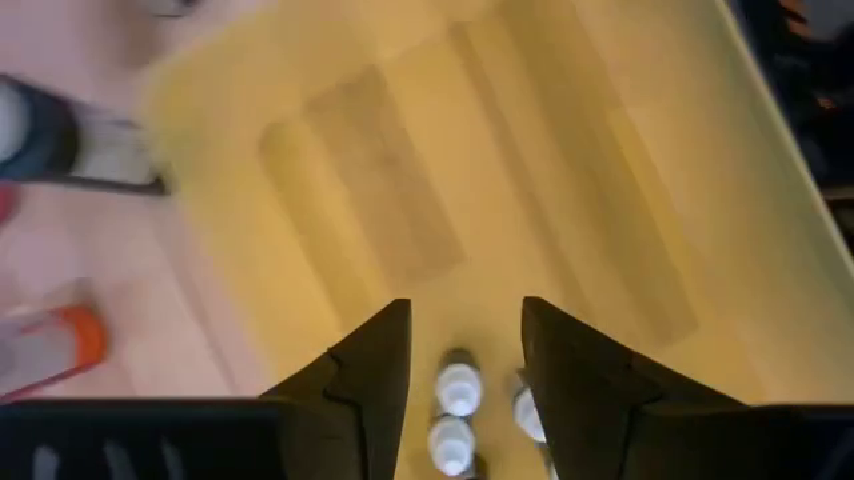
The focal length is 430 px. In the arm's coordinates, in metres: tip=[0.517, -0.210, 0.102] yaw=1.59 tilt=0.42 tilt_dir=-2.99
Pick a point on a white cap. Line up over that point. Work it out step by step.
White cap: at (458, 382)
Spot straight below the gripper: (464, 297)
Error right in the image ≈ -0.003 m
Error up in the image ≈ -0.030 m
Image right, in the arm's axes = (cos(yaw), sin(yaw)) = (cos(1.59), sin(1.59)) = (-0.019, 1.000)
Image up, in the arm's axes = (-sin(yaw), cos(yaw)) = (-1.000, -0.019)
Move = error right × image right + error up × image up = -0.003 × (-0.019, 1.000) + (-0.030) × (-1.000, -0.019) = (0.030, -0.002) m
New position = tip + move = (0.517, -0.210) + (0.030, -0.002) = (0.547, -0.212) m
Distance to move = √(0.030² + (-0.002)²) = 0.030 m
Lined up to begin with (within 0.02 m)? 0.030 ≥ 0.02, so no
